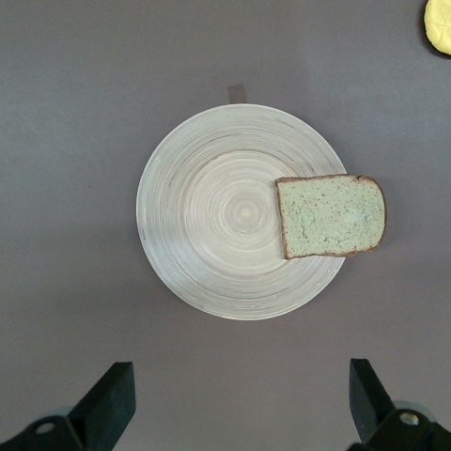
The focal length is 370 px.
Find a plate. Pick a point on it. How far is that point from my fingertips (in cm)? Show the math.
Where the fingertips would meet: at (244, 367), depth ≈ 16.4 cm
Plate: at (208, 216), depth ≈ 53.3 cm
Ahead = object depth − fingertip depth = 53.3 − 16.4 = 36.9 cm
Right of the fingertips ≈ -7.6 cm
Down from the fingertips ≈ -8.1 cm
Total distance = √(ahead² + right² + down²) = √(36.9² + (-7.6)² + (-8.1)²) = 38.5 cm
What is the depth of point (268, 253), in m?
0.541
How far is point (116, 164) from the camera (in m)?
0.528
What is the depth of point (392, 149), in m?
0.522
